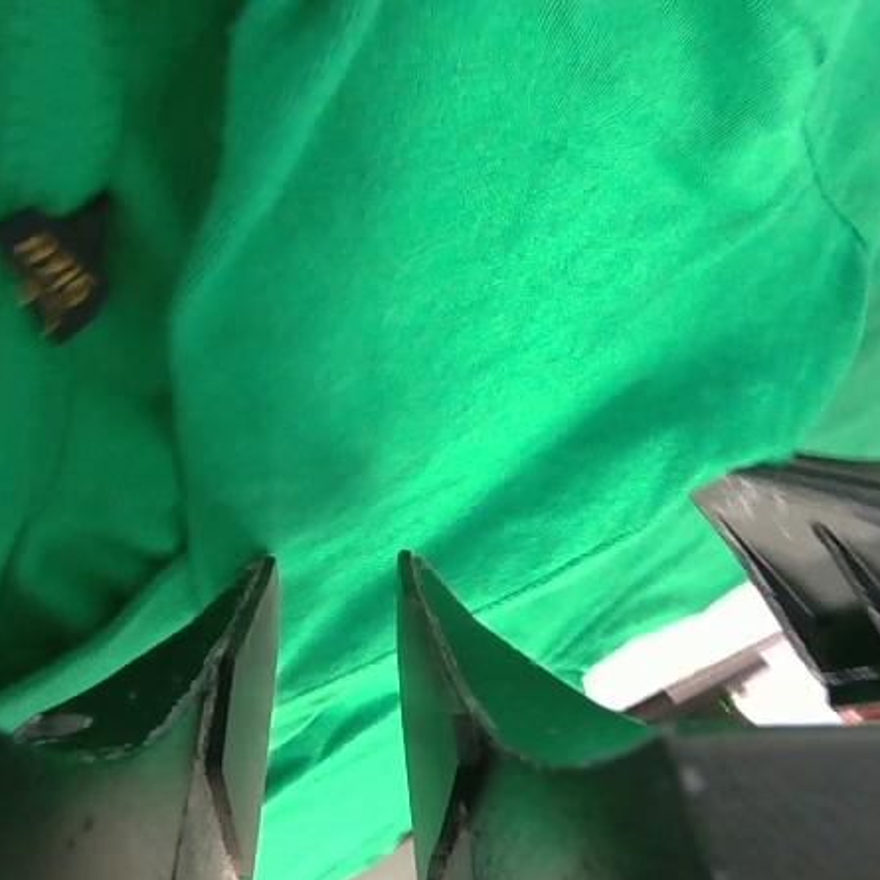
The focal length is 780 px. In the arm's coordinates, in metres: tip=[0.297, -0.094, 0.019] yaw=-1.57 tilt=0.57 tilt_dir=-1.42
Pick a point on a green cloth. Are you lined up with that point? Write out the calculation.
Green cloth: at (477, 277)
Where the gripper would land: (318, 557)
Error right in the image ≈ 0.031 m
Error up in the image ≈ 0.052 m
Image right, in the arm's axes = (cos(yaw), sin(yaw)) = (cos(-1.57), sin(-1.57)) = (0.001, -1.000)
Image up, in the arm's axes = (-sin(yaw), cos(yaw)) = (1.000, 0.001)
Move = error right × image right + error up × image up = 0.031 × (0.001, -1.000) + 0.052 × (1.000, 0.001) = (0.052, -0.031) m
Goal = tip + move = (0.297, -0.094) + (0.052, -0.031) = (0.349, -0.125) m
Length of the move = √(0.052² + (-0.031)²) = 0.061 m
Lined up (within 0.02 m)? 0.061 ≥ 0.02, so no
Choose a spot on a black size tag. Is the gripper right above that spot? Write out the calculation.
Black size tag: at (56, 252)
Where the gripper would land: (318, 557)
Error right in the image ≈ -0.032 m
Error up in the image ≈ 0.077 m
Image right, in the arm's axes = (cos(yaw), sin(yaw)) = (cos(-1.57), sin(-1.57)) = (0.001, -1.000)
Image up, in the arm's axes = (-sin(yaw), cos(yaw)) = (1.000, 0.001)
Move = error right × image right + error up × image up = -0.032 × (0.001, -1.000) + 0.077 × (1.000, 0.001) = (0.077, 0.032) m
Goal = tip + move = (0.297, -0.094) + (0.077, 0.032) = (0.374, -0.062) m
Length of the move = √(0.077² + 0.032²) = 0.083 m
Lined up (within 0.02 m)? 0.083 ≥ 0.02, so no
